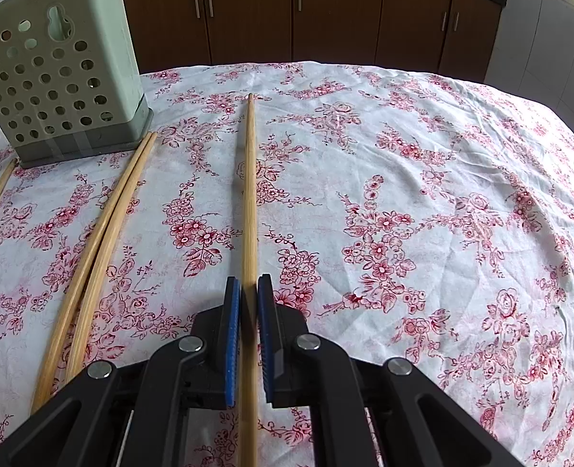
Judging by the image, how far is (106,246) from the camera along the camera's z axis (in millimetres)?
136

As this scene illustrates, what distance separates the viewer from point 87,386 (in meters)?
0.055

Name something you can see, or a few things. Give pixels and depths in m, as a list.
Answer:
- perforated holder [58, 69]: 0.125 m

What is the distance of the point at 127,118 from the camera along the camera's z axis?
0.174 metres

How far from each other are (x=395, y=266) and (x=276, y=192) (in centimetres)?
7.9

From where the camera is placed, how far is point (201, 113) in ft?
0.726

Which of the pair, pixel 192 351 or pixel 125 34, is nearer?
pixel 192 351

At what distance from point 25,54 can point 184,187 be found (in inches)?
5.87

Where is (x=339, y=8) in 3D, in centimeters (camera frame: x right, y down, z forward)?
(26.9, -96.8, 100.7)

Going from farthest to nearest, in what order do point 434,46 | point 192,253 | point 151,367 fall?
point 434,46 → point 192,253 → point 151,367

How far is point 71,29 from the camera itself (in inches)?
4.23

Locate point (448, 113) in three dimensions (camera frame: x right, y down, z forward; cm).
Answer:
(16.7, -11.6, 25.0)

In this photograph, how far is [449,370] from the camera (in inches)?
4.34

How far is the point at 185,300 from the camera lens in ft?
0.417

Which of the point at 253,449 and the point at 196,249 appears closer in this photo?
the point at 253,449

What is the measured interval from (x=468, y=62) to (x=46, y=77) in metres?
1.803

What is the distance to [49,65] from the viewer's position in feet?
0.396

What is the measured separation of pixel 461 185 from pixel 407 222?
6.7 centimetres
